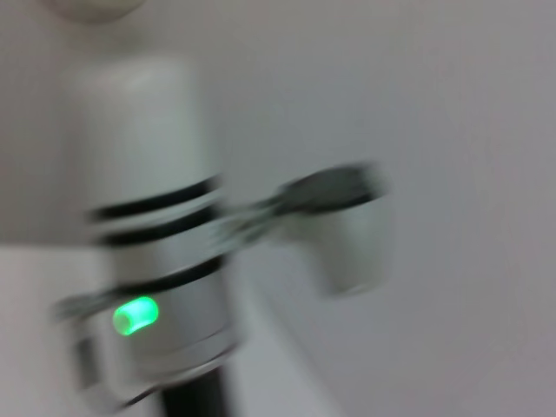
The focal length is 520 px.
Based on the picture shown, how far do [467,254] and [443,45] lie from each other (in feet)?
0.655

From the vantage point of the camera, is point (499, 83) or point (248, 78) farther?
point (248, 78)

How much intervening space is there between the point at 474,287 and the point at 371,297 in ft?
0.358

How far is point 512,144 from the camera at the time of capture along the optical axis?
18.27 inches

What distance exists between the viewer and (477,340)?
475 millimetres

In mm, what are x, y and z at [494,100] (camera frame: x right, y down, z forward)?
(189, -98, 475)

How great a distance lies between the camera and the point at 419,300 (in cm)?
51.4

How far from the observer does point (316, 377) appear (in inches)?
23.21

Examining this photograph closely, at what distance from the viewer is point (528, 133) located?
456mm

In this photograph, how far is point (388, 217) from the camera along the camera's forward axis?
0.534 meters

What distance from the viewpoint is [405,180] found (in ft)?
1.737

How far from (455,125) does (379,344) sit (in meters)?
0.230

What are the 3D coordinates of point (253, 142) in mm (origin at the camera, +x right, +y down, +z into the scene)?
(-39, -86, 670)

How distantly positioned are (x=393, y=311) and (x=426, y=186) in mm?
130

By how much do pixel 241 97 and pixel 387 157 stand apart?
231mm

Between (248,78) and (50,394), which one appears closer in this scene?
(50,394)

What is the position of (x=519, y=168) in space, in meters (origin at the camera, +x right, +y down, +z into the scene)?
(0.204, -0.035, 0.461)

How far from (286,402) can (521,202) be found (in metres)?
0.315

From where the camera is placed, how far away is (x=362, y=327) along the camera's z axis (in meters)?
0.552

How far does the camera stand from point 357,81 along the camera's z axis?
0.569m

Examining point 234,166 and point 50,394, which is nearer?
point 50,394
